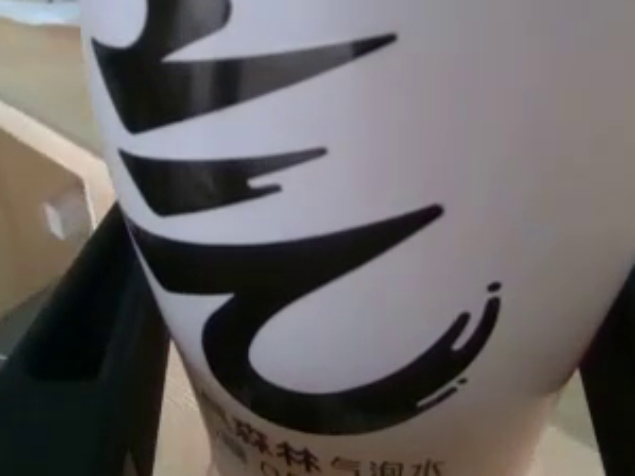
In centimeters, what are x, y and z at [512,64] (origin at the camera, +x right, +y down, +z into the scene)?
(1.7, -1.5, 6.0)

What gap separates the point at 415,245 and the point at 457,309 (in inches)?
0.41

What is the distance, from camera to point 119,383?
0.277ft

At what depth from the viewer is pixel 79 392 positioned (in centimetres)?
8.2

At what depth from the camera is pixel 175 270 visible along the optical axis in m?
0.081

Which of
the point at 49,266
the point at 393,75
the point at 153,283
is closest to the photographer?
the point at 393,75

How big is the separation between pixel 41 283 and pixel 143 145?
1446 mm

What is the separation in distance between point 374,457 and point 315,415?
0.035 ft

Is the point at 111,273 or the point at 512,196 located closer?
the point at 512,196

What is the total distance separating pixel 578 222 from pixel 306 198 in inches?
1.14

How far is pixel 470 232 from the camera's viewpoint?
0.229 feet

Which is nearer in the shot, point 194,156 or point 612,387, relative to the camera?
point 194,156

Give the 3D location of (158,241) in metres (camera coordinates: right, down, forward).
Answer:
(-0.018, 0.000, 0.080)

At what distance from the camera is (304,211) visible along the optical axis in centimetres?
6.8

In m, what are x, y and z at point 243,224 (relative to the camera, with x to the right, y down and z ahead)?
(-0.007, -0.001, 0.071)

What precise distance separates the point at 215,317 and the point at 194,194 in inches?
0.64

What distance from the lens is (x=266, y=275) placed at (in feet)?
0.242

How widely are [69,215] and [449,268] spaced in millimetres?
1369

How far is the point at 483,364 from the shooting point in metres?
0.082

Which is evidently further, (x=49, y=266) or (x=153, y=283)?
(x=49, y=266)

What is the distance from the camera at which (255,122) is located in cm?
6.4

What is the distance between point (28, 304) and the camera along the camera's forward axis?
140.3 centimetres

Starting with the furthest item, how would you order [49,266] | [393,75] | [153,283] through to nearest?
[49,266] > [153,283] > [393,75]
